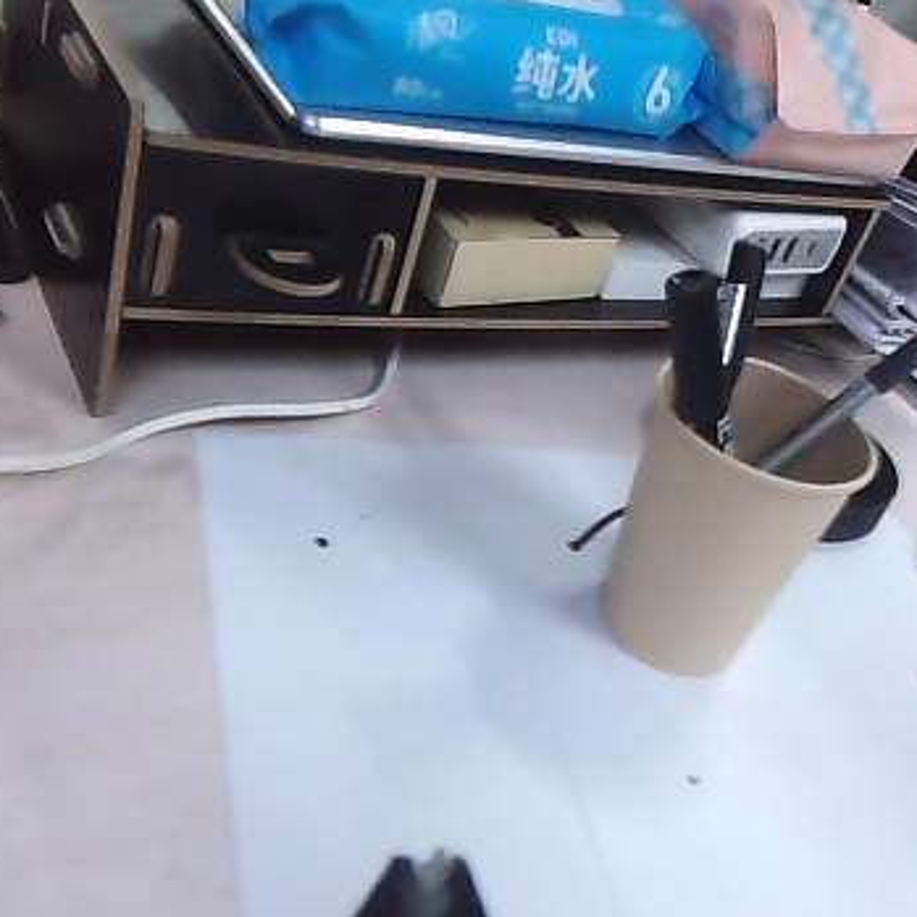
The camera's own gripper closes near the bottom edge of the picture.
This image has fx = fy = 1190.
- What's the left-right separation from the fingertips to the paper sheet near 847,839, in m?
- Estimate: 0.099 m right.
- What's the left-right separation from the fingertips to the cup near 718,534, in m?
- Estimate: 0.060 m right.
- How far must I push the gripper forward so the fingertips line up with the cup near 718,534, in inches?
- Estimated 9.7 in.
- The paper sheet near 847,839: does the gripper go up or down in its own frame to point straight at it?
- It's down in the gripper's frame.
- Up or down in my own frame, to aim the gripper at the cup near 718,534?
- It's down.
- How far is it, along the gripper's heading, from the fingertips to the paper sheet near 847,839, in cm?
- Approx. 19.8 cm.
